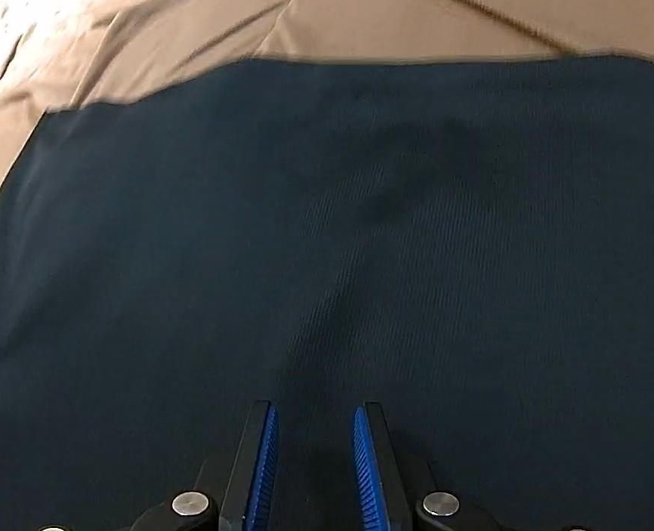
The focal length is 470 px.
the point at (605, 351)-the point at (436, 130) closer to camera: the point at (605, 351)
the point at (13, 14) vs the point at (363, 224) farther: the point at (13, 14)
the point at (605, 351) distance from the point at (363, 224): 85mm
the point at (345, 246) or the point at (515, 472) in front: the point at (515, 472)
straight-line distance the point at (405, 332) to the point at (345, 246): 35mm
